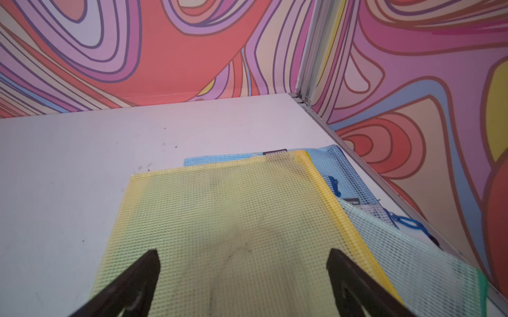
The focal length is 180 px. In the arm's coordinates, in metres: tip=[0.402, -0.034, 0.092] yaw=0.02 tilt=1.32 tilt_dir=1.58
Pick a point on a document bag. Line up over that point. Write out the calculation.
Document bag: at (233, 205)
Where the gripper would land: (247, 302)
Error right in the image ~ -0.017 m
Error up in the image ~ 0.087 m
Image right, in the arm's axes = (cos(yaw), sin(yaw)) = (cos(0.02), sin(0.02)) = (1.000, 0.020)
Image up, in the arm's axes = (-sin(yaw), cos(yaw)) = (-0.020, 1.000)
Move = error right * image right + error up * image up = -0.017 * (1.000, 0.020) + 0.087 * (-0.020, 1.000) = (-0.019, 0.087) m
New position = tip + move = (0.402, -0.034) + (-0.019, 0.087) = (0.383, 0.053) m
Length of the move = sqrt((-0.019)**2 + 0.087**2) = 0.089 m
Lined up before moving (within 0.02 m)? 0.089 >= 0.02, so no
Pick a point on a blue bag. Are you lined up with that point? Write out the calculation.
Blue bag: at (340, 164)
Where the gripper would land: (247, 302)
Error right in the image ~ 0.139 m
Error up in the image ~ 0.160 m
Image right, in the arm's axes = (cos(yaw), sin(yaw)) = (cos(0.02), sin(0.02)) = (1.000, 0.020)
Image up, in the arm's axes = (-sin(yaw), cos(yaw)) = (-0.020, 1.000)
Move = error right * image right + error up * image up = 0.139 * (1.000, 0.020) + 0.160 * (-0.020, 1.000) = (0.136, 0.163) m
New position = tip + move = (0.402, -0.034) + (0.136, 0.163) = (0.538, 0.129) m
Length of the move = sqrt(0.136**2 + 0.163**2) = 0.212 m
Lined up (within 0.02 m)? 0.212 >= 0.02, so no
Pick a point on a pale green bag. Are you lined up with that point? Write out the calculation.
Pale green bag: at (429, 263)
Where the gripper would land: (247, 302)
Error right in the image ~ 0.168 m
Error up in the image ~ 0.029 m
Image right, in the arm's axes = (cos(yaw), sin(yaw)) = (cos(0.02), sin(0.02)) = (1.000, 0.020)
Image up, in the arm's axes = (-sin(yaw), cos(yaw)) = (-0.020, 1.000)
Move = error right * image right + error up * image up = 0.168 * (1.000, 0.020) + 0.029 * (-0.020, 1.000) = (0.167, 0.032) m
New position = tip + move = (0.402, -0.034) + (0.167, 0.032) = (0.569, -0.002) m
Length of the move = sqrt(0.167**2 + 0.032**2) = 0.170 m
Lined up (within 0.02 m)? 0.170 >= 0.02, so no
